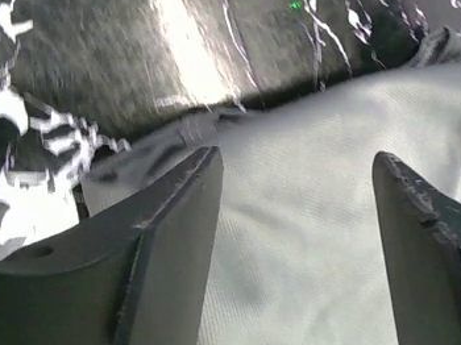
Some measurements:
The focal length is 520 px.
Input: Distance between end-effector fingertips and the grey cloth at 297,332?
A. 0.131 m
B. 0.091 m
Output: B. 0.091 m
